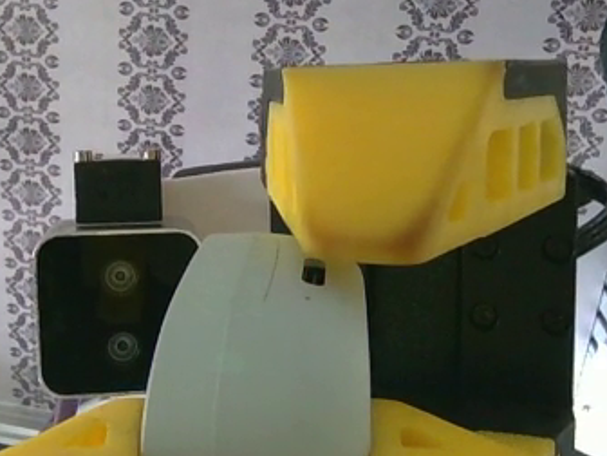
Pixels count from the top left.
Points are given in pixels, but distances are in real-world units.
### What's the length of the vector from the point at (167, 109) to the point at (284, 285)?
Roughly 0.642 m.

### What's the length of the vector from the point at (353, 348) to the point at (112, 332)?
Roughly 0.100 m.

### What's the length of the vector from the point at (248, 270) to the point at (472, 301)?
Roughly 0.081 m.

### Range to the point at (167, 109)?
Roughly 0.710 m.

